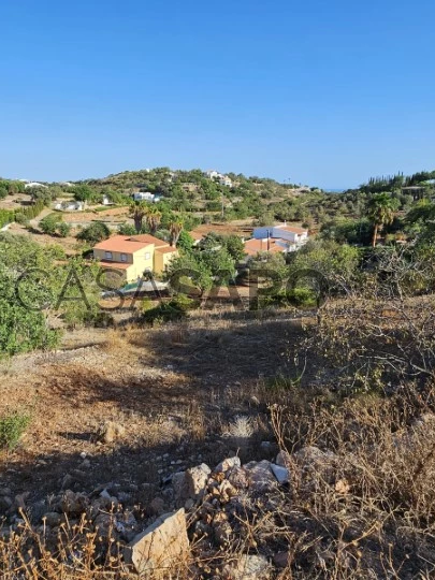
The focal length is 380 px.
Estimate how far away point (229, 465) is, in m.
3.180
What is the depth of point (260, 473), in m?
2.990
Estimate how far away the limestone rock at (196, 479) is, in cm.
306.4
